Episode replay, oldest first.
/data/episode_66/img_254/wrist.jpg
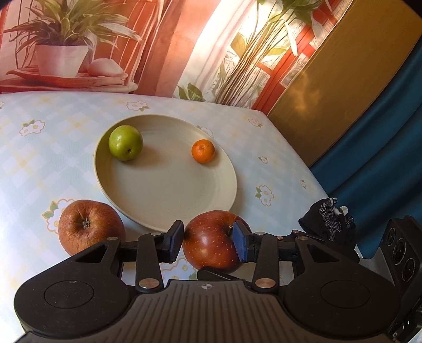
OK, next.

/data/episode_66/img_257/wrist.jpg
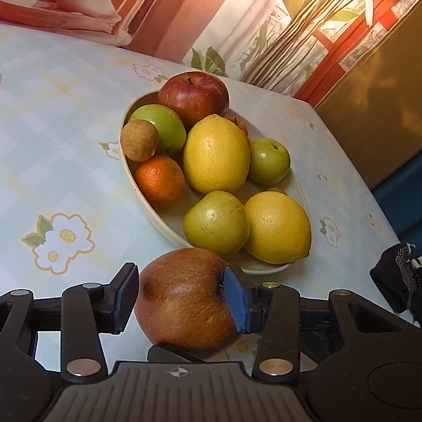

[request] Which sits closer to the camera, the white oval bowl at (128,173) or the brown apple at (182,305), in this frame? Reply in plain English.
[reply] Of the white oval bowl at (128,173) and the brown apple at (182,305), the one in front from the camera's view is the brown apple.
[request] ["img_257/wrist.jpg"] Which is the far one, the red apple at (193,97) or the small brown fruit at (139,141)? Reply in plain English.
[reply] Ranking the red apple at (193,97) and the small brown fruit at (139,141) by depth, the farther comes out as the red apple.
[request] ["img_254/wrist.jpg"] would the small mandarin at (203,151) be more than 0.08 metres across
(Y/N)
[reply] N
